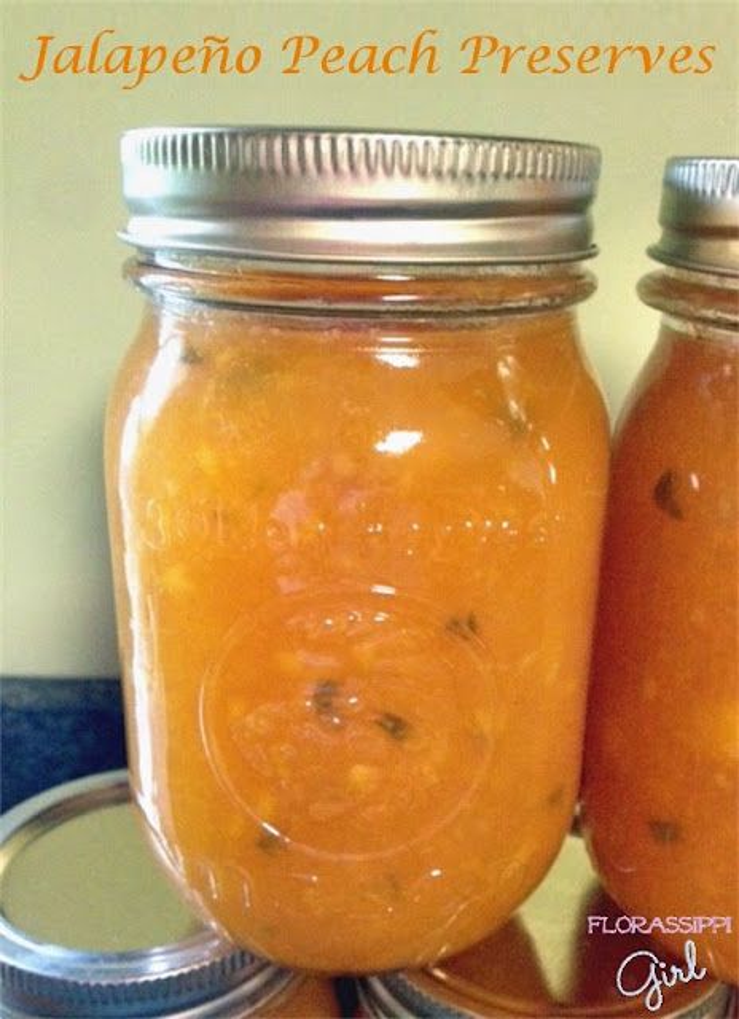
| width across the glass mason jar seen at (355, 530) | 77 mm |
| larger_object the glass mason jar seen at (355, 530) vs the silver metal jar lid seen at (360, 193) | the glass mason jar |
